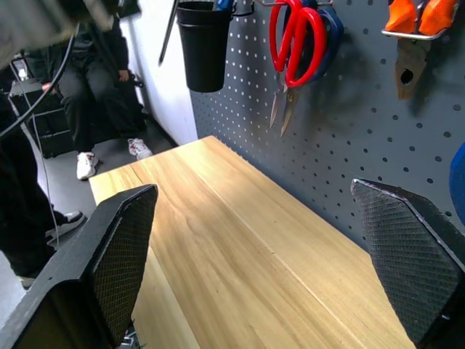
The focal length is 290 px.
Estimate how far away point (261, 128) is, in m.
0.53
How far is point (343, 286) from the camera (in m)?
0.33
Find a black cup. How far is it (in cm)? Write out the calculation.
Pixel: (204, 43)
Edge pixels: (181, 44), (226, 49)
Size in the image = √((226 - 181)² + (49 - 44)²) = 45 px
Actual size ≈ 6.8 cm
Depth = focal length × actual size / size in the image = 290 × 6.8 / 45 = 43.8 cm
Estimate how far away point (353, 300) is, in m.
0.32
